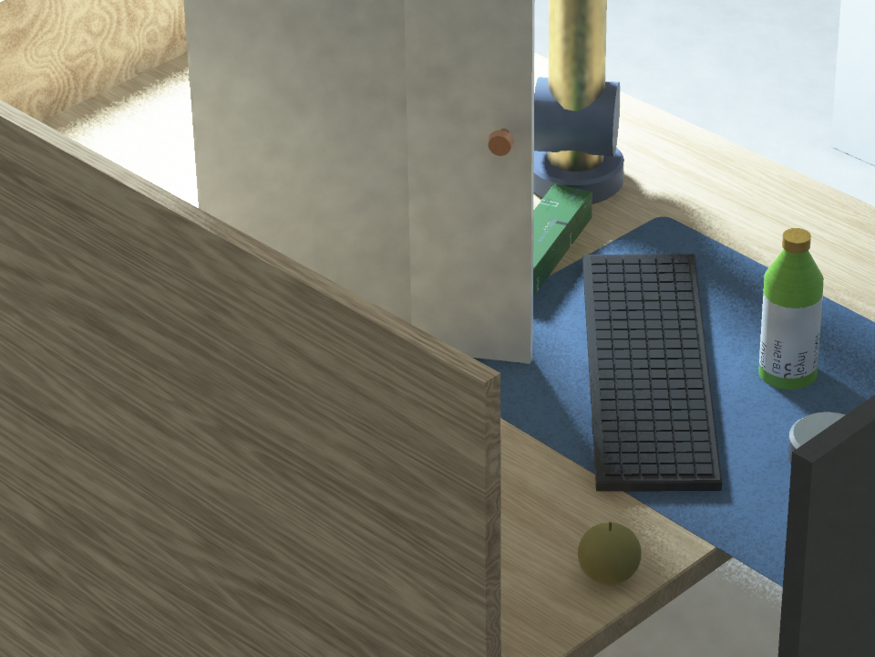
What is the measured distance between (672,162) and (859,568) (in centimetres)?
124.6

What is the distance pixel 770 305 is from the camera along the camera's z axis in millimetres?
3076

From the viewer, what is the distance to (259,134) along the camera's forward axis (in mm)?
3042

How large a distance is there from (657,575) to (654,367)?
33.6cm

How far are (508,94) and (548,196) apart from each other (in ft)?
1.380

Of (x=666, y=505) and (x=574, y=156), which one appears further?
(x=574, y=156)

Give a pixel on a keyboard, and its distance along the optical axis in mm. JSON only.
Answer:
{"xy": [649, 374], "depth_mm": 3125}

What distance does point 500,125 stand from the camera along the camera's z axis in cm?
300.2

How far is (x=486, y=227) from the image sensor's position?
10.094ft

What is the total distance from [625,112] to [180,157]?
562 millimetres

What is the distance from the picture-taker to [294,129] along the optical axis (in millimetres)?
3038

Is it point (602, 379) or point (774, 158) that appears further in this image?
point (774, 158)

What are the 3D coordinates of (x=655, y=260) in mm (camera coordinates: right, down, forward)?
(252, -78, 3313)

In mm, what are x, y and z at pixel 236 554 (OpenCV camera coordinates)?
(-202, 227, 2890)

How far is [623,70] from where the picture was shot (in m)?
5.061

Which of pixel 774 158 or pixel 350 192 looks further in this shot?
pixel 774 158

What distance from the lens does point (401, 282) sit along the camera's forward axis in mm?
3147

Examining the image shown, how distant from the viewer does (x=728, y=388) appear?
10.256 feet
